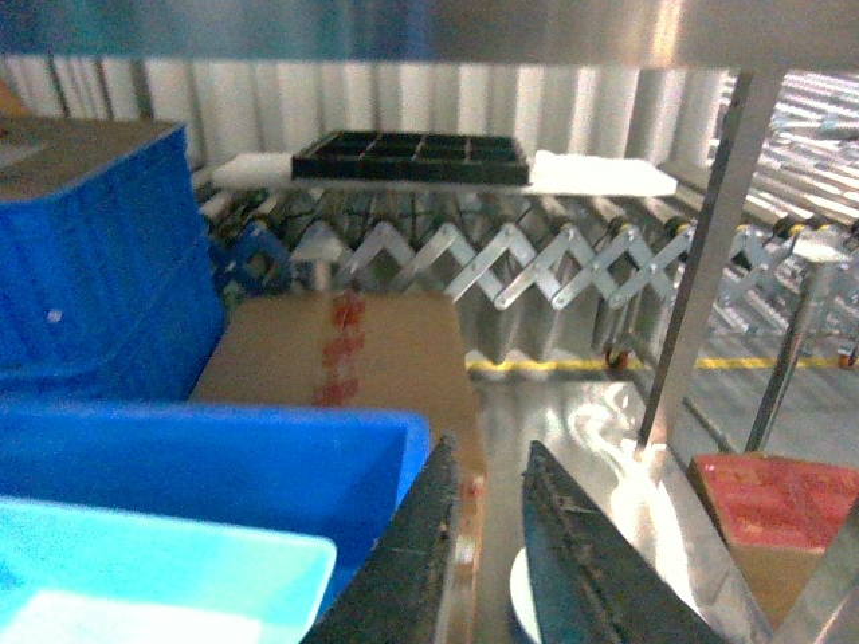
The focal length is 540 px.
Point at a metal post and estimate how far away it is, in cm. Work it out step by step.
Location: (698, 256)
Edge pixels: (691, 247), (728, 259)
Apparent size = √((728 − 691)² + (259 − 247)²) = 39 px
True size ≈ 5.1 cm
Depth = focal length × true size ÷ apparent size = 540 × 5.1 ÷ 39 = 70.6 cm
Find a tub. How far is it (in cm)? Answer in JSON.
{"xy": [149, 578], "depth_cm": 42.9}
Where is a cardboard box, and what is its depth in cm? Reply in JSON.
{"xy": [350, 354], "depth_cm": 82.3}
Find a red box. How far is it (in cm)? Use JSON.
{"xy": [779, 498], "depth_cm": 88.3}
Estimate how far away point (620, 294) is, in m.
1.039
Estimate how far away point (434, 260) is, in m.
1.007
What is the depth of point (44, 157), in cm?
59.9
